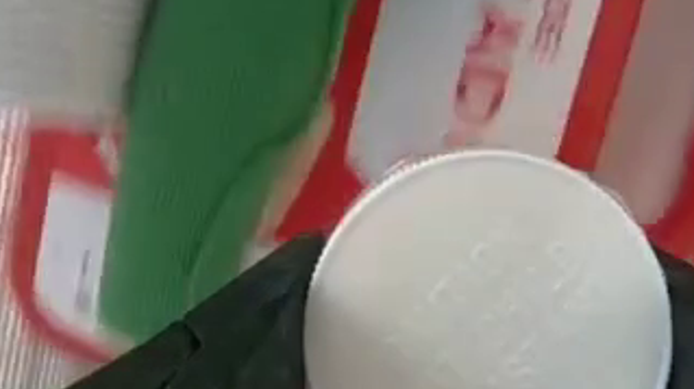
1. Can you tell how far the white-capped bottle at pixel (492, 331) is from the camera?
About 0.09m.
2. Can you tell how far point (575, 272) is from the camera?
About 0.08m.
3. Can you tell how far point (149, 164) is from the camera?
About 0.15m.
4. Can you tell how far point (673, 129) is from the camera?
About 0.16m.
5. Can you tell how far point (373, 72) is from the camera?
About 0.16m.
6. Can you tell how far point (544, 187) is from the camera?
About 0.08m.
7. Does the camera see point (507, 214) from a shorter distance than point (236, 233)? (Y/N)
Y.
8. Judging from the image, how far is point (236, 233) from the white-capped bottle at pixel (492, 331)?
Looks like 0.09m.
